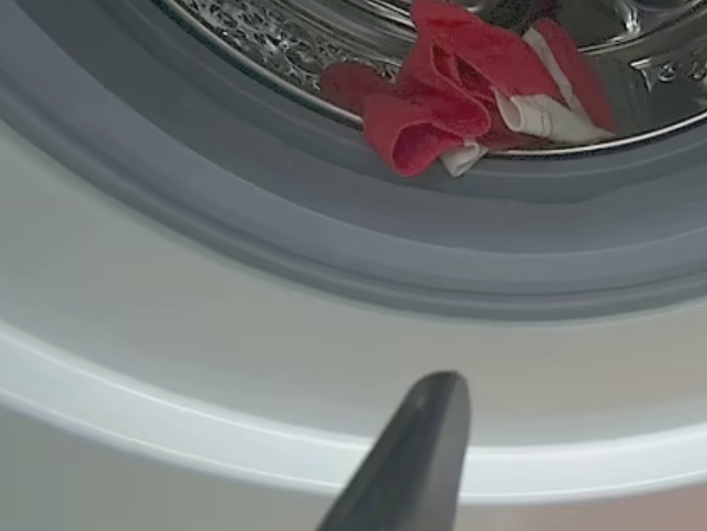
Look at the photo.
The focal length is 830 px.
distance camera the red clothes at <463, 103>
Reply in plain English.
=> Looking through the camera, the red clothes at <463, 103> is about 11 inches away.
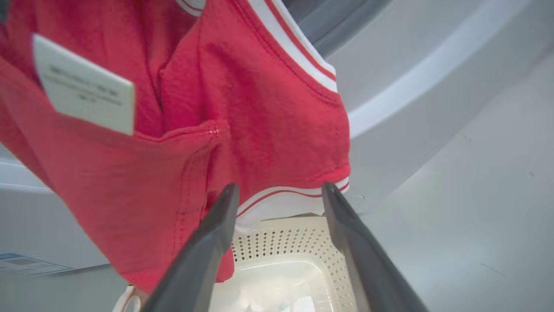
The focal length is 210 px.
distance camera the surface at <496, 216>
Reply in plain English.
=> Looking through the camera, the surface at <496, 216> is about 18 inches away.
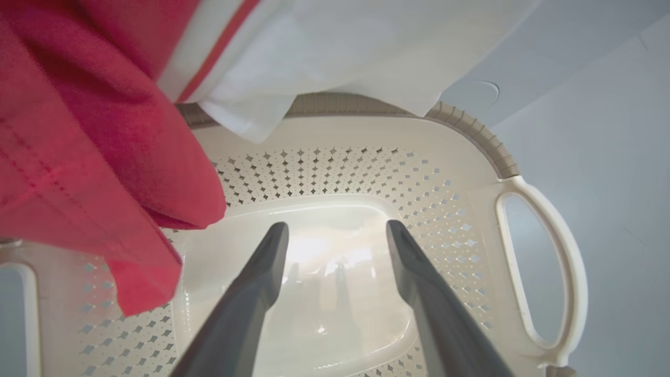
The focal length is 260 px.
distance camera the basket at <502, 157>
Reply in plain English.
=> Looking through the camera, the basket at <502, 157> is about 6 inches away.
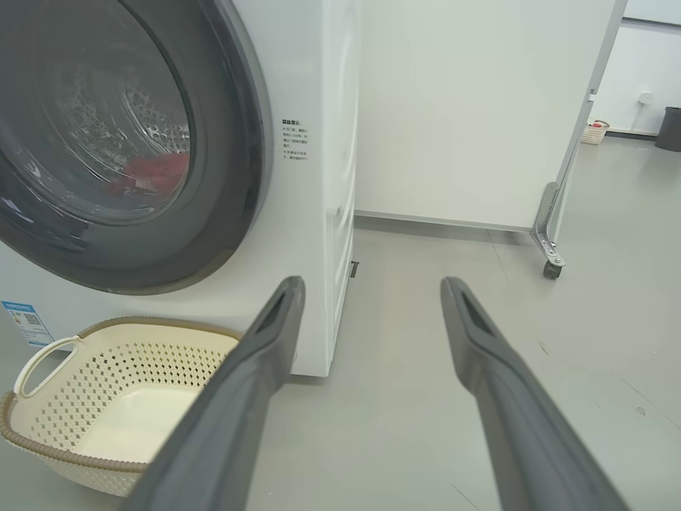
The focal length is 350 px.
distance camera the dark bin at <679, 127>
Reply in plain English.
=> Looking through the camera, the dark bin at <679, 127> is about 88 inches away.
